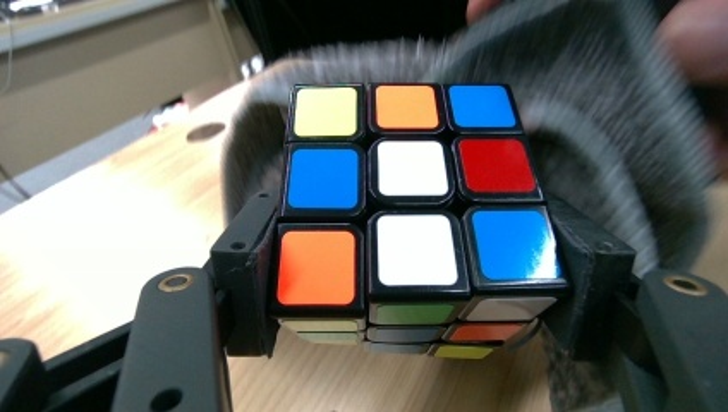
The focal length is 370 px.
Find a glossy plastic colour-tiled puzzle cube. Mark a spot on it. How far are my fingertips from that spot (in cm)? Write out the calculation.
Where the fingertips would meet: pixel (396, 212), depth ≈ 11.2 cm
Glossy plastic colour-tiled puzzle cube: pixel (418, 268), depth ≈ 7.6 cm
Ahead = object depth - fingertip depth = 7.6 - 11.2 = -3.6 cm
Right of the fingertips ≈ 0.1 cm
Down from the fingertips ≈ 1.1 cm
Straight-line distance = sqrt(ahead^2 + right^2 + down^2) = sqrt((-3.6)^2 + 0.1^2 + 1.1^2) = 3.8 cm
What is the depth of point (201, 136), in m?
0.446
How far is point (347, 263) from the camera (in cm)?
7.8
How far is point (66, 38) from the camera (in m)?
1.245
